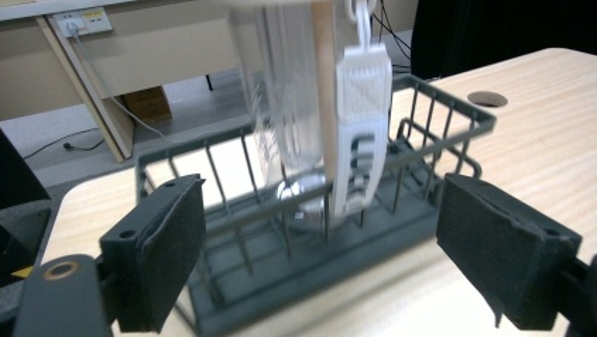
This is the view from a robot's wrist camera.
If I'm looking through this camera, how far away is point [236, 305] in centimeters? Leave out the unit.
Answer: 21
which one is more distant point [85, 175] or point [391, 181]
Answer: point [85, 175]
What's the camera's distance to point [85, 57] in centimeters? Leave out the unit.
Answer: 126
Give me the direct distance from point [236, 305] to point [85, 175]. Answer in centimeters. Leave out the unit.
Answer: 161
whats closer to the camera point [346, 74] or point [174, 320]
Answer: point [346, 74]
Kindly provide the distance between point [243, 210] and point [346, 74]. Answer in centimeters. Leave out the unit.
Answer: 15
